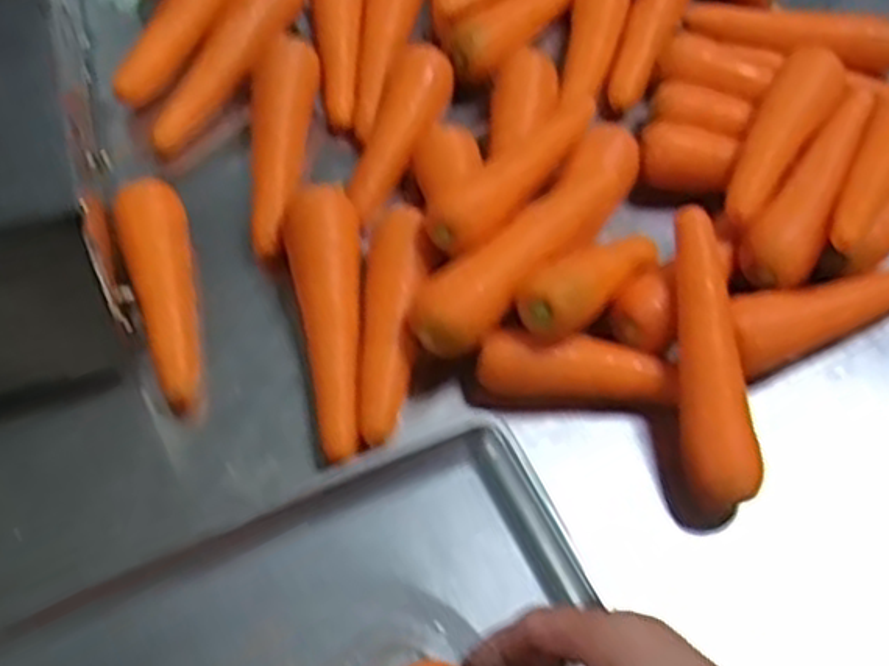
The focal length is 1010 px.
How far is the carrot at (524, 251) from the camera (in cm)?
65.6
